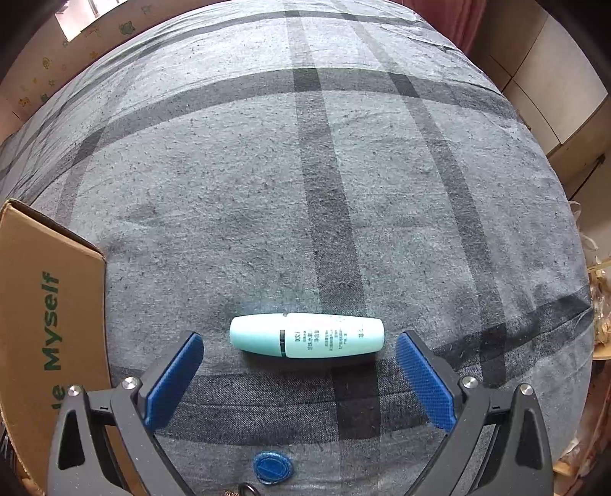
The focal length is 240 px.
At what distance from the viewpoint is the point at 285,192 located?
165 millimetres

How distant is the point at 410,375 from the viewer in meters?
0.09

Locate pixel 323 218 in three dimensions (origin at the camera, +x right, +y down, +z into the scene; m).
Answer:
(0.015, -0.032, 0.160)

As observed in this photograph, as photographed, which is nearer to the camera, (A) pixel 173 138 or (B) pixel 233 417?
(B) pixel 233 417

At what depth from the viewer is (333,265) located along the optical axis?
0.497 feet

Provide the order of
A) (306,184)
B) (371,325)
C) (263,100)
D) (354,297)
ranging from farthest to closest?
(263,100) → (306,184) → (354,297) → (371,325)

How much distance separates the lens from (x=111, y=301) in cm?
14.7

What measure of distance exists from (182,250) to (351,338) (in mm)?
129

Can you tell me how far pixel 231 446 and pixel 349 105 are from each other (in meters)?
0.30

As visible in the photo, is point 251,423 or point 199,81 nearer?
point 251,423

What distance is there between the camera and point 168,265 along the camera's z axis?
0.507 feet

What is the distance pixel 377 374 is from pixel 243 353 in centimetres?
8.6

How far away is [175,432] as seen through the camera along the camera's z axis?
12.3cm

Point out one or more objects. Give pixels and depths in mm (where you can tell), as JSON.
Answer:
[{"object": "mint-green tube-shaped bottle", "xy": [308, 335], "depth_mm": 123}, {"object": "blue round tag", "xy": [272, 467]}, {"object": "grey plaid bed cover", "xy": [305, 171], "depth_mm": 169}]

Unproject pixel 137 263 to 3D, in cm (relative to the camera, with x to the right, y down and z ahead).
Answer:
(-12.9, -0.1, 15.4)

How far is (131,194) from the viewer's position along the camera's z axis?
0.17m

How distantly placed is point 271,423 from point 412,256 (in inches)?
5.76

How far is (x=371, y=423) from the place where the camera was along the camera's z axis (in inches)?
4.87
